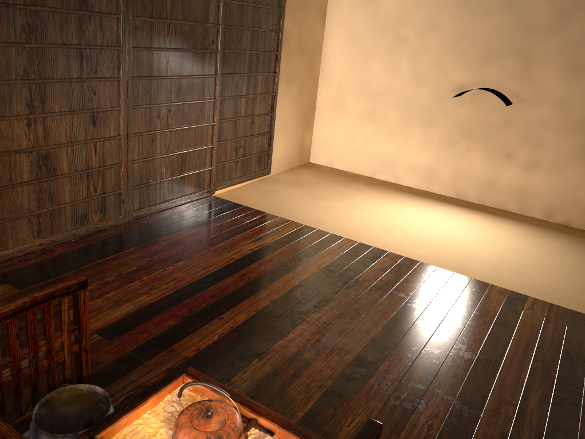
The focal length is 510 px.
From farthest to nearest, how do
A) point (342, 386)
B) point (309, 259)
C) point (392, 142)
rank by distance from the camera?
point (392, 142), point (309, 259), point (342, 386)

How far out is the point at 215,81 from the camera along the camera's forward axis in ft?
13.4

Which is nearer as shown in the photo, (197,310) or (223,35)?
(197,310)

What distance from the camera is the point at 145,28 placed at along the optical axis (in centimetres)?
335

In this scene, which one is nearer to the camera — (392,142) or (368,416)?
(368,416)

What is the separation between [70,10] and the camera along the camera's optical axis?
2856 mm

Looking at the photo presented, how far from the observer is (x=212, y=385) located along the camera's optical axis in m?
1.39

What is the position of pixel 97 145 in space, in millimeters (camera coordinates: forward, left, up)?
(3286, 1265, 478)

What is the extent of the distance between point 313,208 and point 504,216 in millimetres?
1810

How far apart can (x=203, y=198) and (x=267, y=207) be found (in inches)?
22.0

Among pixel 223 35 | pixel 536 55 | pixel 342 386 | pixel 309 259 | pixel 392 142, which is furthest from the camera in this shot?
pixel 392 142

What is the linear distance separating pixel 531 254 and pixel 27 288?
3.50 m

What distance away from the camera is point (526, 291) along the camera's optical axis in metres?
3.37

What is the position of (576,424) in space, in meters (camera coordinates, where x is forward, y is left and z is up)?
(2.13, -1.18, -0.85)

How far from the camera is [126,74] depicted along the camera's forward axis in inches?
130

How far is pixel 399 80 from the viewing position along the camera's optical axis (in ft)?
16.8

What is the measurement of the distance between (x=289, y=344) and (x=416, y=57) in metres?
3.58

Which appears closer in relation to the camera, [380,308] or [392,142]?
[380,308]

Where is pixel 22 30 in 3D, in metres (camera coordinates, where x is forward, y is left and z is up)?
(2.67, 1.44, 1.00)

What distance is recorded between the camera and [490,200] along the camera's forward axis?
4.97 m

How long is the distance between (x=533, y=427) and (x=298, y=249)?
183 cm

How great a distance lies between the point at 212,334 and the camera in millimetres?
2466

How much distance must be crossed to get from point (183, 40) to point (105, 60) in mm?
697
